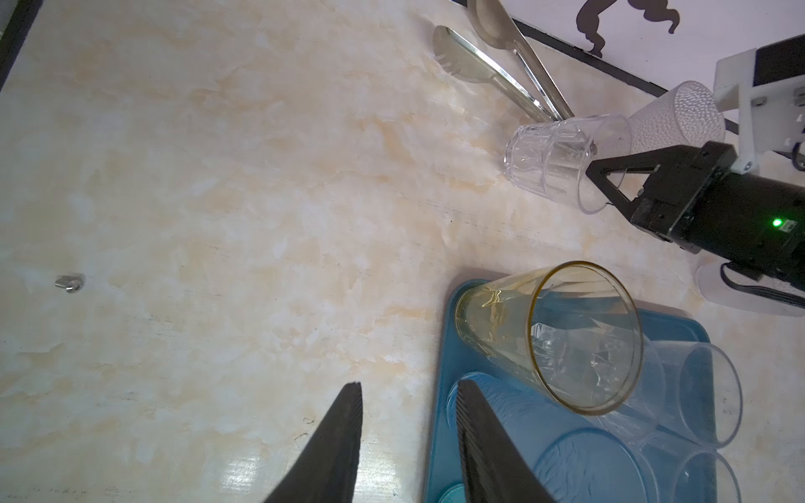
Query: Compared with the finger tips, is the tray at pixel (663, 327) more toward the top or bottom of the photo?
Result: Top.
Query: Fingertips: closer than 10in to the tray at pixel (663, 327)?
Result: No.
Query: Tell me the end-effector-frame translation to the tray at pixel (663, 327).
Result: Right by 13.0in, down by 6.6in and forward by 8.4in.
